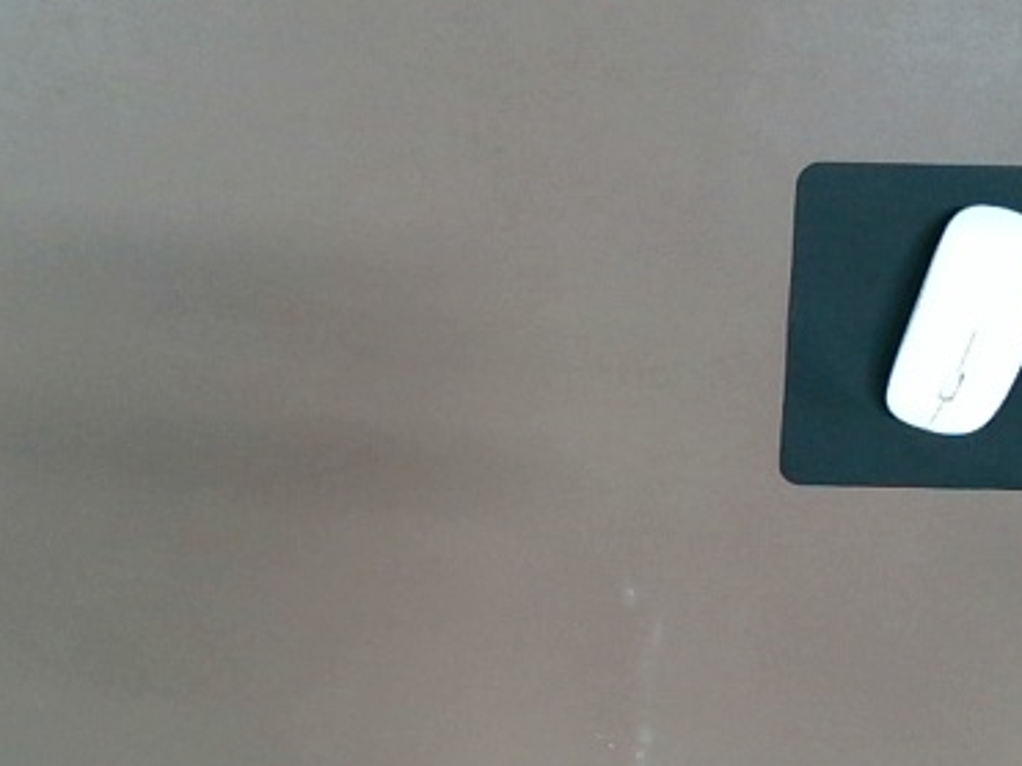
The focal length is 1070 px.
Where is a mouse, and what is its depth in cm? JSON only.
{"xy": [973, 318], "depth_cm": 50.4}
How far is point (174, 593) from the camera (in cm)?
58.6
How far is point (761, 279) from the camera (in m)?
0.53
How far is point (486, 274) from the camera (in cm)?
53.2
